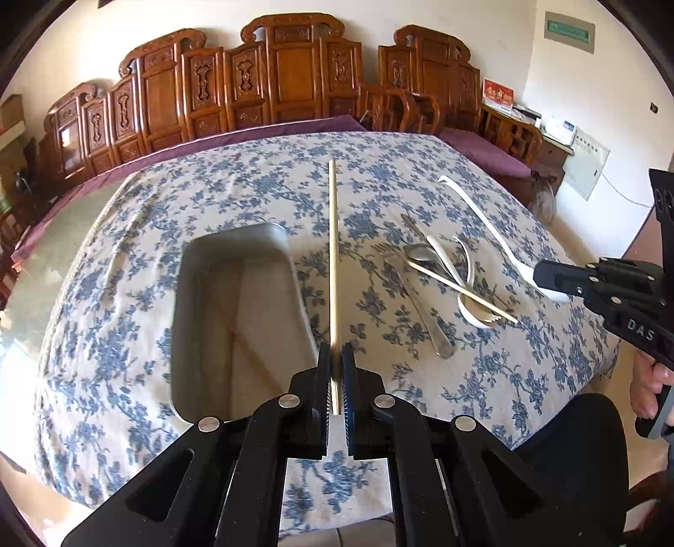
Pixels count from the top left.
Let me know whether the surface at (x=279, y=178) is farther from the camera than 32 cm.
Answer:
yes
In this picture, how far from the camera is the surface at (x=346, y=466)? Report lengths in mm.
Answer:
178 mm
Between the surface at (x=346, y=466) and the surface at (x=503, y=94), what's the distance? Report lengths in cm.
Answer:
207.0 cm
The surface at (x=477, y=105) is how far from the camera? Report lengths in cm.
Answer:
118.0 cm
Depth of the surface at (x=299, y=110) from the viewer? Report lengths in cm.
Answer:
109.0 cm
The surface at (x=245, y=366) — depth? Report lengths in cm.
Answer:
23.3 cm
